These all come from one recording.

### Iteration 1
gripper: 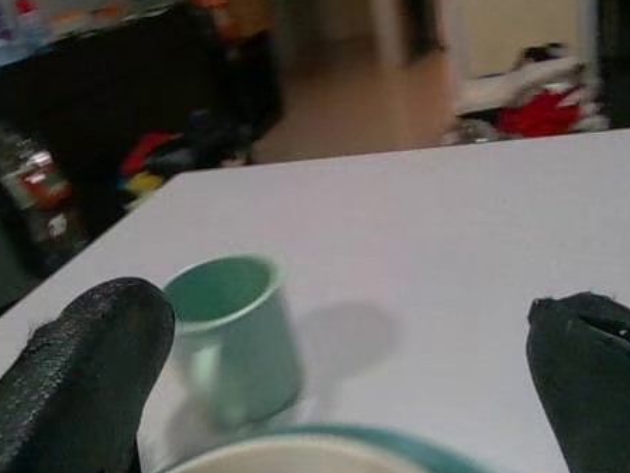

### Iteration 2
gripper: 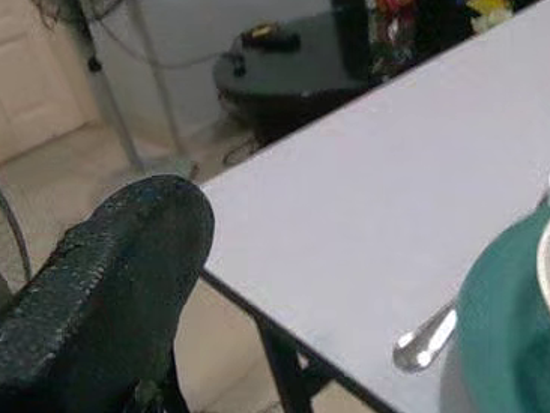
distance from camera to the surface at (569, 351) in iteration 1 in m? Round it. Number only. 0.09
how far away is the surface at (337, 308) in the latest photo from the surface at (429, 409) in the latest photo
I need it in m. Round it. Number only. 0.09

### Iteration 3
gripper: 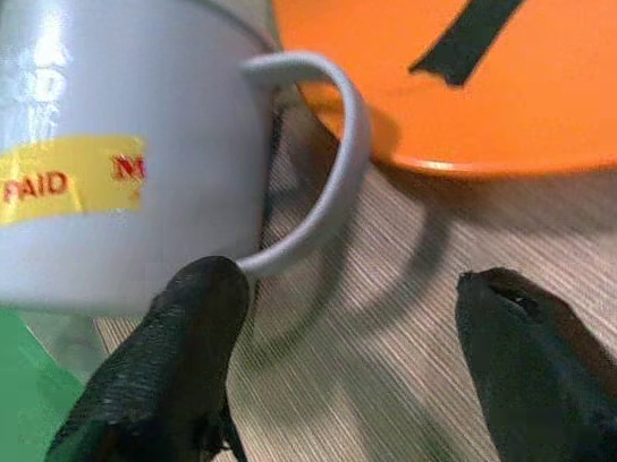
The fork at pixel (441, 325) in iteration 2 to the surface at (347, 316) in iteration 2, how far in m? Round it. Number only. 0.06
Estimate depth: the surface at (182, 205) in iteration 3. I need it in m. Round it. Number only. 0.11
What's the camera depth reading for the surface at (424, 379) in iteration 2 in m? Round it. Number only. 0.30
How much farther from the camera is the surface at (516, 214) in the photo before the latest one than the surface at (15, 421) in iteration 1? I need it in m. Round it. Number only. 0.33
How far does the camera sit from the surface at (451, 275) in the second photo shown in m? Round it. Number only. 0.36
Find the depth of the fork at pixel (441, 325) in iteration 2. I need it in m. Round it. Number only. 0.33
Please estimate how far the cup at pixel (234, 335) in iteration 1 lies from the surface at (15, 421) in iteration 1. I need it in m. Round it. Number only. 0.23
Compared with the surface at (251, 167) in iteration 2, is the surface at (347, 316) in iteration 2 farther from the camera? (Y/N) N
